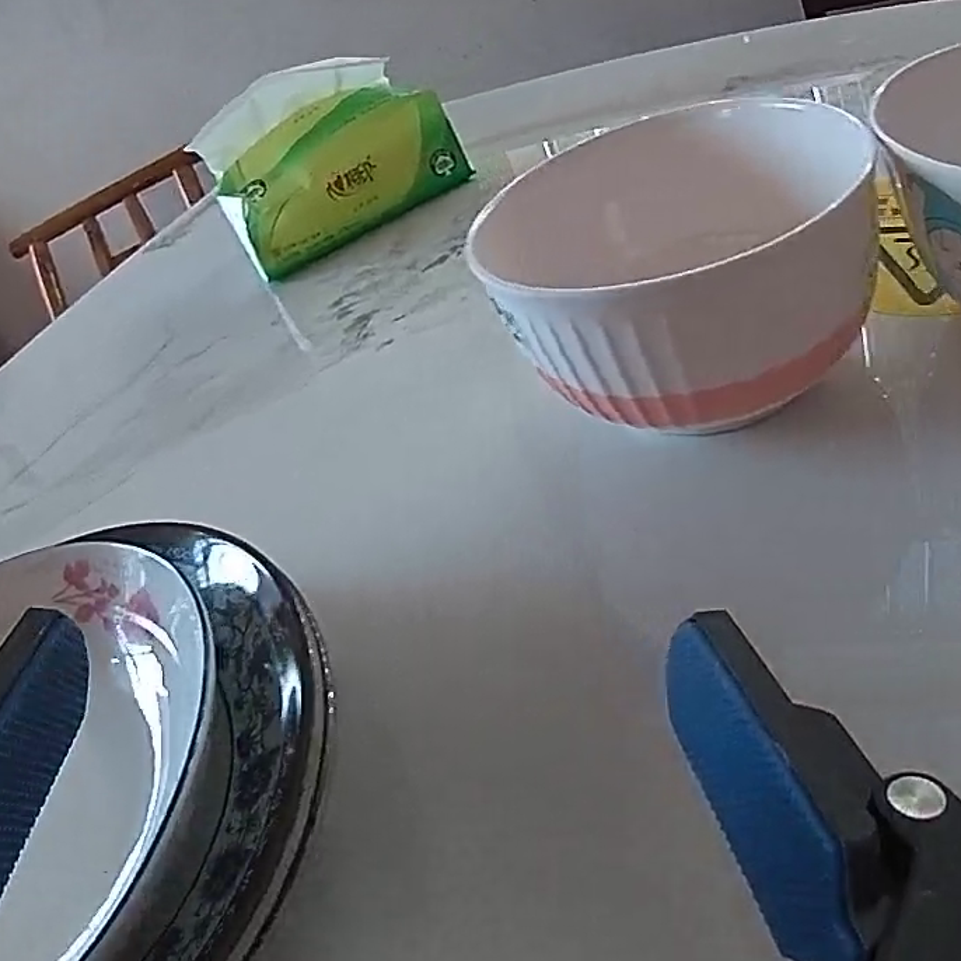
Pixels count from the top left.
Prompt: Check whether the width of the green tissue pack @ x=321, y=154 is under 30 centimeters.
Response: yes

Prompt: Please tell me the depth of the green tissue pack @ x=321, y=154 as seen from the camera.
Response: about 45.8 centimeters

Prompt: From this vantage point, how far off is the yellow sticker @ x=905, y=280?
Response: about 23.6 centimeters

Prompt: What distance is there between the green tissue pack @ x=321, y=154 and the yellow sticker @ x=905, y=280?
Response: about 31.2 centimeters

